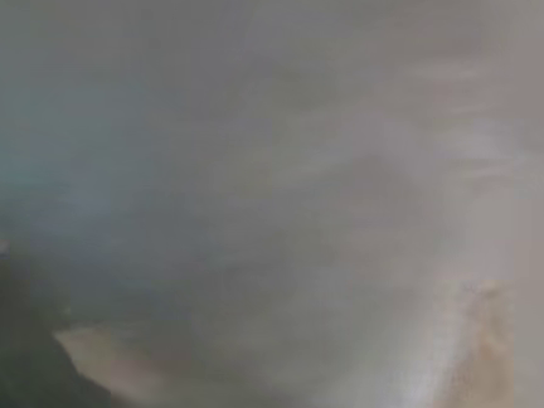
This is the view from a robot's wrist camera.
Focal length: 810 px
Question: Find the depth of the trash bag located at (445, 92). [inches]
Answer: 14.2

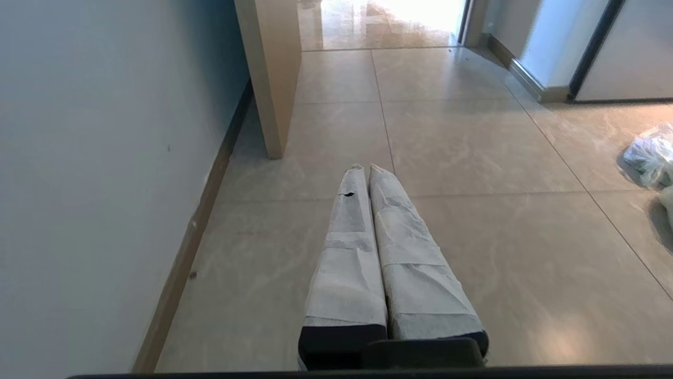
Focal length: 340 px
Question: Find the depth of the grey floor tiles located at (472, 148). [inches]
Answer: 49.1

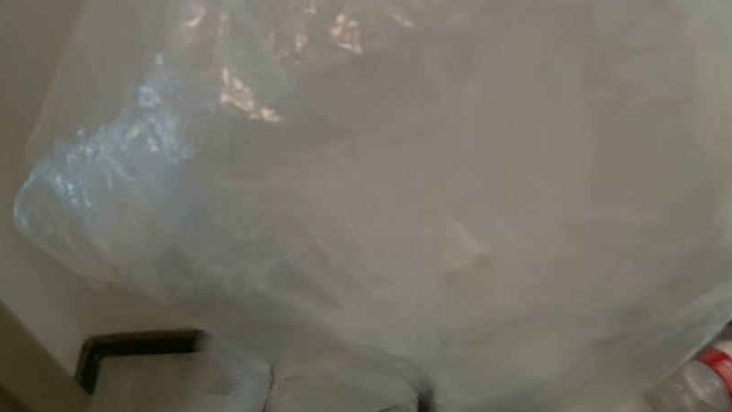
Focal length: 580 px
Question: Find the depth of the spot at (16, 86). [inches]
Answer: 20.4

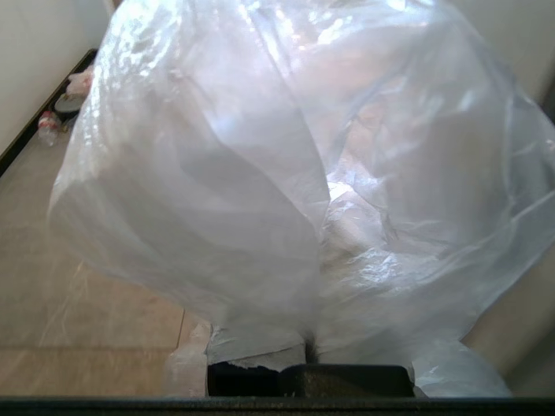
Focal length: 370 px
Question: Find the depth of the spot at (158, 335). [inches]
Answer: 31.0

